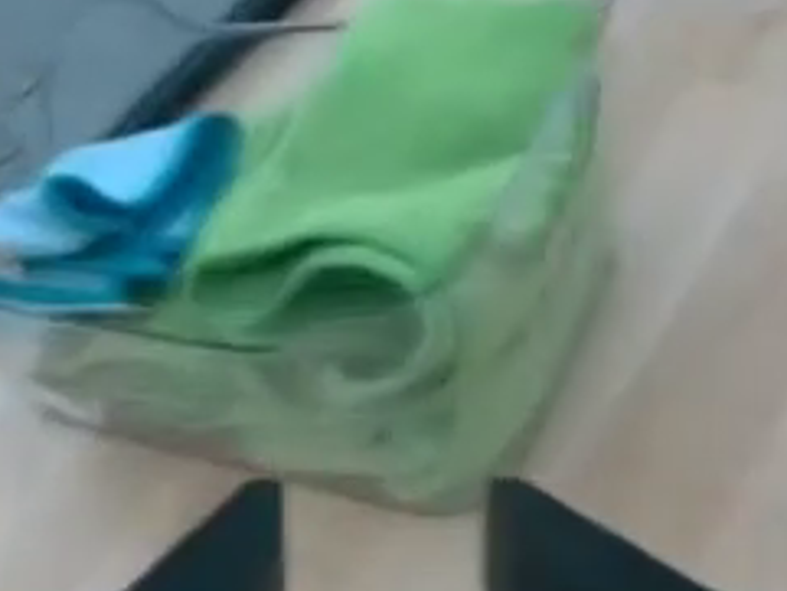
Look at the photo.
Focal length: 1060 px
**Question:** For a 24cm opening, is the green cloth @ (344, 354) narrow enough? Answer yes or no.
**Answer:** yes

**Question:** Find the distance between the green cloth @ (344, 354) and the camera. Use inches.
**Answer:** Roughly 12.1in from the viewpoint.

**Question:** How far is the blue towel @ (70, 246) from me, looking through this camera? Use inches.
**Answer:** It's about 15.0in away.

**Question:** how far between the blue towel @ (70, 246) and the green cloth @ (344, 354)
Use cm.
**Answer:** It comes to 12.6cm.

